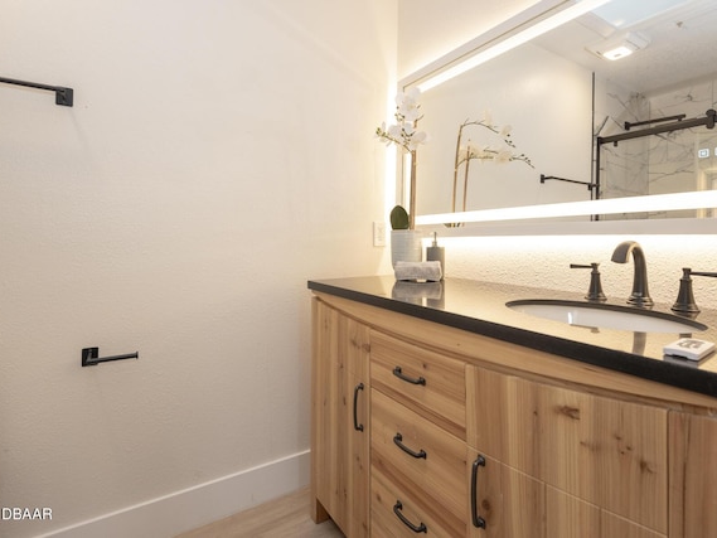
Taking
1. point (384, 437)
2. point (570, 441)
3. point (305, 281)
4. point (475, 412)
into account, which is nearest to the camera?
point (570, 441)

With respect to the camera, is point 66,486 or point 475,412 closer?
point 475,412

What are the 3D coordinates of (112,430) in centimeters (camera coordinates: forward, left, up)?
(126, 82, -53)

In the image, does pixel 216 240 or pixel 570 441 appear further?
pixel 216 240

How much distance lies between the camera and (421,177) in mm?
1779

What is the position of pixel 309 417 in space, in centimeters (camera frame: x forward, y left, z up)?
(166, 22, -65)

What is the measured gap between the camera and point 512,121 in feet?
4.58

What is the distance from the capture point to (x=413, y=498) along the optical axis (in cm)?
91

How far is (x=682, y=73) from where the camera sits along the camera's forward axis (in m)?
0.98

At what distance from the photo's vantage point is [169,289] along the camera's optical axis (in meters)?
1.34

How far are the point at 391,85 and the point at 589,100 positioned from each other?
0.98 metres

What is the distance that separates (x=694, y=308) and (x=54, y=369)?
1.74 meters

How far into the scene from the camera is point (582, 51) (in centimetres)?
118

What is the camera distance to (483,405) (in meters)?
0.72

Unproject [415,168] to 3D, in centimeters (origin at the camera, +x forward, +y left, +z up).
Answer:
(174, -26, 46)

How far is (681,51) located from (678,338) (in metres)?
0.83

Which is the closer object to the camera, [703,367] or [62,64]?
[703,367]

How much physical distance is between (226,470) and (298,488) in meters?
0.33

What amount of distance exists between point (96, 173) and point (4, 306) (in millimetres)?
472

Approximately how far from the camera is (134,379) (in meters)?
1.29

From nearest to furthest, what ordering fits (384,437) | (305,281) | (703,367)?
(703,367) < (384,437) < (305,281)

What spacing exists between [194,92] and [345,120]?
0.64 m

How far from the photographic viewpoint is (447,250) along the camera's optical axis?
1639 millimetres
